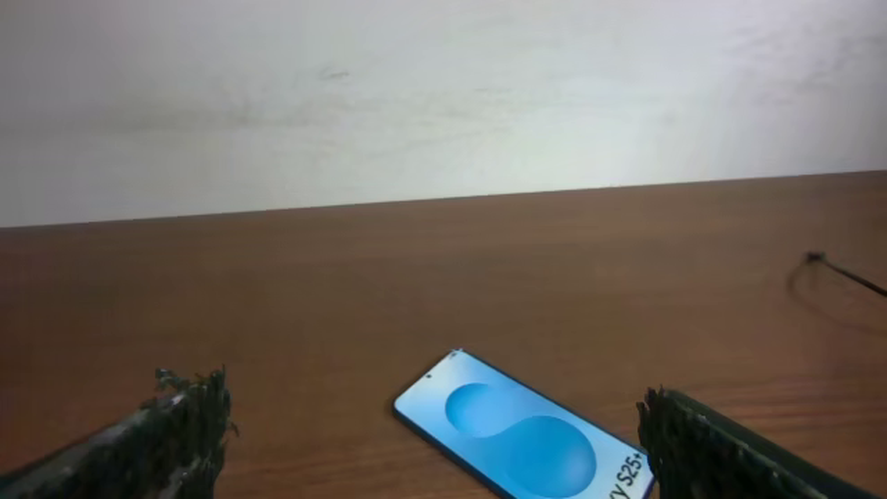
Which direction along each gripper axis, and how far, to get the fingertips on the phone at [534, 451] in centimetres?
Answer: 5.6 to the right, 16.0 down, 12.2 forward
